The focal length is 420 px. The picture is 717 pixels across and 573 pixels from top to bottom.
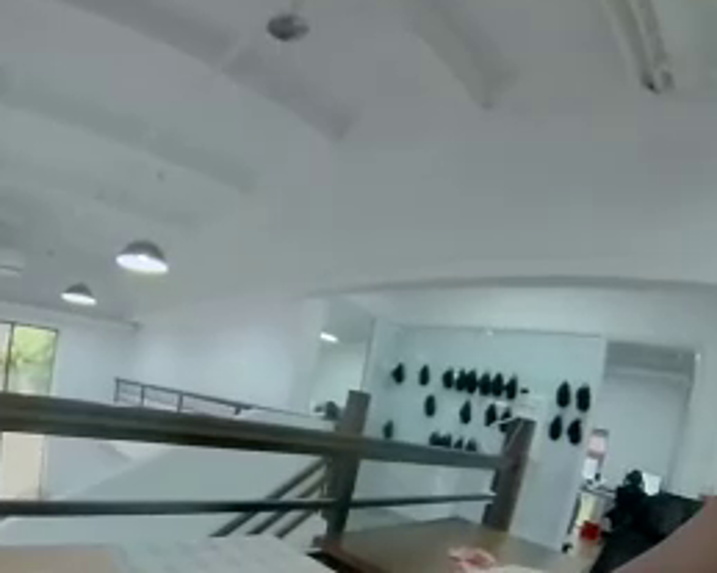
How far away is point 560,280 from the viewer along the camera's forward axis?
280.4 centimetres

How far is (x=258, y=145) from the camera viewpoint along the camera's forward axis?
13.156 ft

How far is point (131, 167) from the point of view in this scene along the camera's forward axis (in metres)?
4.05

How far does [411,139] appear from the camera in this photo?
3691 mm

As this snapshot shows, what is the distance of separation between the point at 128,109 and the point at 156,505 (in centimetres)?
359.1

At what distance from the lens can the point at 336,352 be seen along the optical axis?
5.33 meters

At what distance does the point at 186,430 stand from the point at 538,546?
1442 millimetres

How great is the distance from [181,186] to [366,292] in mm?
2339

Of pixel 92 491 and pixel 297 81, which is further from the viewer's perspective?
pixel 297 81

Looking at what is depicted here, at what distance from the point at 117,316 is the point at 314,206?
346.1 centimetres

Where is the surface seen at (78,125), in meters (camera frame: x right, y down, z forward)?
(-2.321, -1.629, 3.399)

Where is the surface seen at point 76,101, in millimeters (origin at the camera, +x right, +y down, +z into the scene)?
(-2168, -1741, 3154)

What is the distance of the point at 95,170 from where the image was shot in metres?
3.96

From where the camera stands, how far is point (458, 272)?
320.1cm

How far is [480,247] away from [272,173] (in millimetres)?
2271

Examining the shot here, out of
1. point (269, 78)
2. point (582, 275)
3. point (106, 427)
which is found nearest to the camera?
point (106, 427)

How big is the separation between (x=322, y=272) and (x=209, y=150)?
158.3cm

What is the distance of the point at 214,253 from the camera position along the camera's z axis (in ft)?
16.40

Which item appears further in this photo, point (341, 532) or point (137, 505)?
point (341, 532)

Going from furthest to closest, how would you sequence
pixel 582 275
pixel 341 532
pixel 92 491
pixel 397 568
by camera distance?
pixel 582 275 → pixel 92 491 → pixel 341 532 → pixel 397 568

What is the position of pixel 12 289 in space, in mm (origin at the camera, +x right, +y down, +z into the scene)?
(-4564, -337, 4664)

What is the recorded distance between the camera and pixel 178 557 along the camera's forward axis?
61.6 cm

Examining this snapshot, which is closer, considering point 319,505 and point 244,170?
point 319,505
